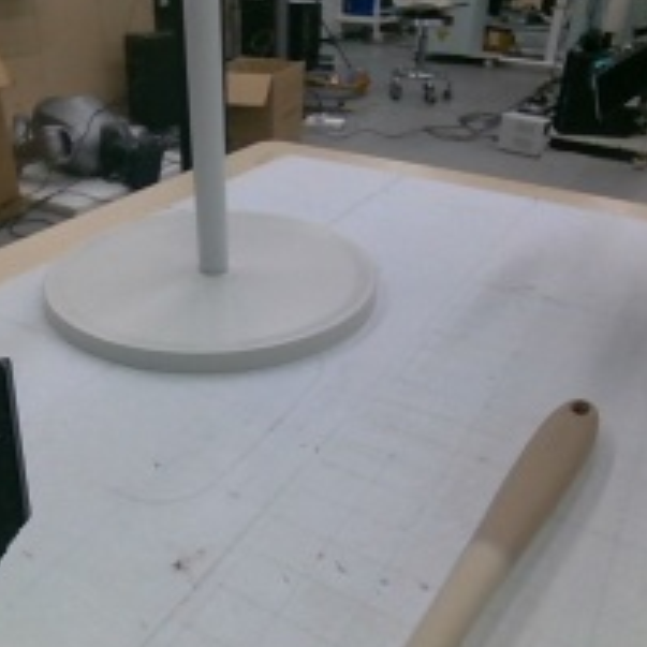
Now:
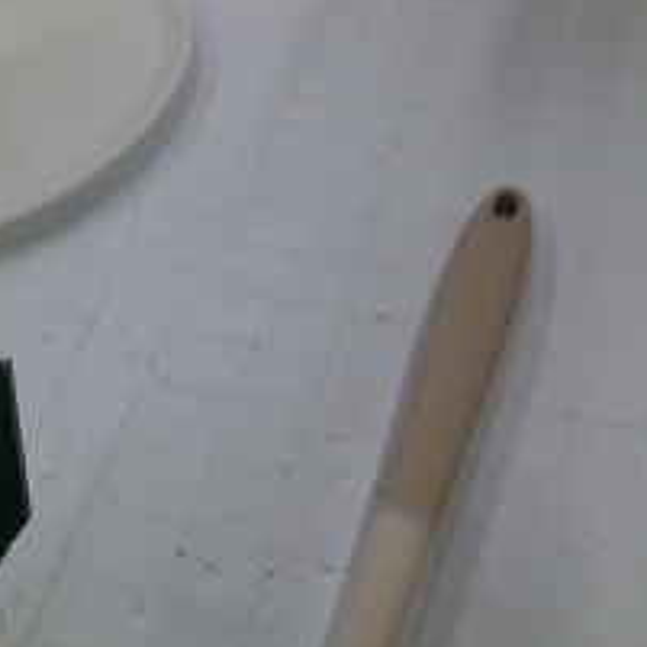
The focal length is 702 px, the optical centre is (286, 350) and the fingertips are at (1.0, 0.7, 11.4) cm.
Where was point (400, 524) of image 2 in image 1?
[487, 551]
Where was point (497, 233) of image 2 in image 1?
[571, 420]
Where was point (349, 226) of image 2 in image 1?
[467, 407]
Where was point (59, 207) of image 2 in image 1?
[269, 354]
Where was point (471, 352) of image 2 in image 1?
[546, 476]
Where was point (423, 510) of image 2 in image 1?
[505, 547]
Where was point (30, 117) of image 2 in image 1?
[259, 305]
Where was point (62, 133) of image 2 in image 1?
[280, 316]
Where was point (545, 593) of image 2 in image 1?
[586, 635]
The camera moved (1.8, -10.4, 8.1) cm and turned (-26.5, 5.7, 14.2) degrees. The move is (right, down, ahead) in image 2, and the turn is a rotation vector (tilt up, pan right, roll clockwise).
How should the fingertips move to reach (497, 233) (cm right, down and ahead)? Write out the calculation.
In image 1: (571, 420)
Lens distortion: small
Without the rotation = (571, 420) rotated by (26.5, -5.7, -14.2) degrees = (480, 20)
Disparity in y = 20 − 233 = -213 px
Pixels from centre = 20 − 350 = -330 px
Depth = (focal length × move down − pixels from centre × move ahead) / disparity = (702 × (-10.4) − (-330) × 8.1) / (-213) = (-7300.8 − (-2673)) / (-213) = -4627.8 / (-213) = 21.7 cm
Right of the camera = (x − centre x) × depth / focal length = (497 − 286) × 21.7 / 702 = 6.5 cm
Down from the camera = (y − centre y) × depth / focal length = (233 − 350) × 21.7 / 702 = -3.6 cm
Offset = (right, down, depth) − fingertips = (6.5, -3.6, 21.7) − (1.0, 0.7, 11.4) = (5.5, -4.3, 10.3) cm
Between the fingers? no
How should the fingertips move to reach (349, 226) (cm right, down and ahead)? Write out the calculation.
In image 1: (467, 407)
Lens distortion: small
Without the rotation = (467, 407) rotated by (26.5, -5.7, -14.2) degrees = (372, 32)
Disparity in y = 32 − 226 = -194 px
Pixels from centre = 32 − 350 = -318 px
Depth = (focal length × move down − pixels from centre × move ahead) / disparity = (702 × (-10.4) − (-318) × 8.1) / (-194) = (-7300.8 − (-2575.8)) / (-194) = -4725 / (-194) = 24.4 cm
Right of the camera = (x − centre x) × depth / focal length = (349 − 286) × 24.4 / 702 = 2.2 cm
Down from the camera = (y − centre y) × depth / focal length = (226 − 350) × 24.4 / 702 = -4.3 cm
Offset = (right, down, depth) − fingertips = (2.2, -4.3, 24.4) − (1.0, 0.7, 11.4) = (1.2, -5.0, 13.0) cm
Between the fingers? no
